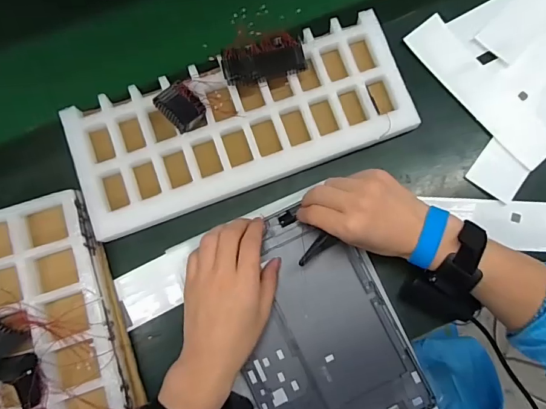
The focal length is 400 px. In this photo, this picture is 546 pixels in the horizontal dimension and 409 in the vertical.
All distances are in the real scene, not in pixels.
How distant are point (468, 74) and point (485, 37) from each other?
5.4 cm

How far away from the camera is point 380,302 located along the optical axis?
429 mm

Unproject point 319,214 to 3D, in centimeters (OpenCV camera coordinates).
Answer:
(4.6, 1.0, 38.7)

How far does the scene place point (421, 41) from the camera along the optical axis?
480 mm

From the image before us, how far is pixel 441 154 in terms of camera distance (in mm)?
462

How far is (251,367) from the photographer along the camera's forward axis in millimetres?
424

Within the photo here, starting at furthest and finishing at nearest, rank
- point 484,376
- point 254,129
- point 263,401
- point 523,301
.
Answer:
point 484,376
point 254,129
point 263,401
point 523,301

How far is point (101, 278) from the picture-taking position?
435 millimetres

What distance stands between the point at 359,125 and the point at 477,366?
42.2 cm

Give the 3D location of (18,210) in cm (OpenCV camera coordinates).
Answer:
(-26.6, 0.7, 44.2)

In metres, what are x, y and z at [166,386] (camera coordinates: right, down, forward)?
(-0.094, 0.164, 0.367)

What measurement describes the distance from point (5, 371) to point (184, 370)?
0.171m

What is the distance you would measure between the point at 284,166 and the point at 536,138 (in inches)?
11.86

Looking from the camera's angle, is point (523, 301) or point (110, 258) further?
point (110, 258)

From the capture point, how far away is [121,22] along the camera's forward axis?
0.651 metres

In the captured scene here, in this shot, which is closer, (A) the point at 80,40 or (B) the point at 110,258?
(B) the point at 110,258

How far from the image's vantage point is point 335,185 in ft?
1.251

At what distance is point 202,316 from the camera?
38.1cm

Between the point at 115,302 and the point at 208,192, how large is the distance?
6.01 inches

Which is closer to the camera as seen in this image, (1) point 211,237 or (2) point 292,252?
(1) point 211,237

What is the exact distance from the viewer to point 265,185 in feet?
1.484

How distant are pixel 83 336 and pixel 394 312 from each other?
1.041 ft

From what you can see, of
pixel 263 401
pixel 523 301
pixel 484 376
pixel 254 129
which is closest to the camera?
pixel 523 301
